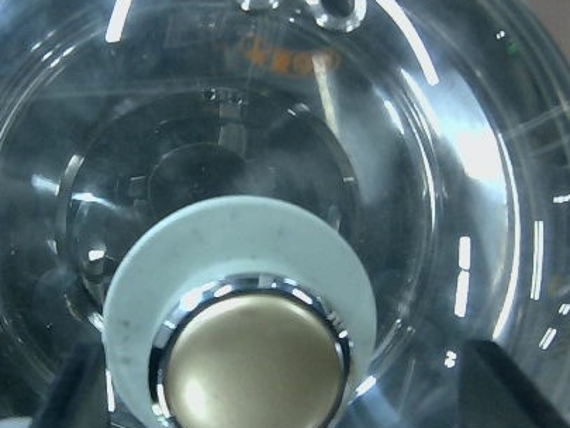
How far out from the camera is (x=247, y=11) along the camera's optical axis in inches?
6.61

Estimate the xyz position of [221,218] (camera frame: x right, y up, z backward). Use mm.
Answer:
(-14, -1, -144)

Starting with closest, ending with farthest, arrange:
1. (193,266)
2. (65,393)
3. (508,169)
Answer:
(65,393) < (193,266) < (508,169)

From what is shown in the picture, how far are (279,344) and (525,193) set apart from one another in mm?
109

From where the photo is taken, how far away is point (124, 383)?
0.493 feet

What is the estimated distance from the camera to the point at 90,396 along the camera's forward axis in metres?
0.125

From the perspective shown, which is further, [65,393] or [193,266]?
[193,266]

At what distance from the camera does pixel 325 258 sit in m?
0.149

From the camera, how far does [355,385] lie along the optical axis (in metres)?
0.148

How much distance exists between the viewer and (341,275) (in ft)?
0.497

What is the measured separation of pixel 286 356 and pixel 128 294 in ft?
0.132

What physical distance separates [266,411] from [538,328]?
11.4cm

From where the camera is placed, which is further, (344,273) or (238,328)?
(344,273)

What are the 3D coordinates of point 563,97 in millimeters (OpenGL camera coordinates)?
(77, 32, -189)

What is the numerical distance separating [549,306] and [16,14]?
0.576 ft

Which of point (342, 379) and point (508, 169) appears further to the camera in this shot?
point (508, 169)

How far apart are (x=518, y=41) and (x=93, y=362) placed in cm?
13.9

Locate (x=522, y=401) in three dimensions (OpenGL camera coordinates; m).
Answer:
(0.042, -0.034, -0.122)

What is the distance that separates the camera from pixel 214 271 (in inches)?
5.38

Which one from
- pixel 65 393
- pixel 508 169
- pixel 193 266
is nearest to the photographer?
pixel 65 393

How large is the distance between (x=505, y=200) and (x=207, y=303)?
117 millimetres

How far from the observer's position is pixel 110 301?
5.93 inches

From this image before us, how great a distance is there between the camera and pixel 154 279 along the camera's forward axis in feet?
0.476
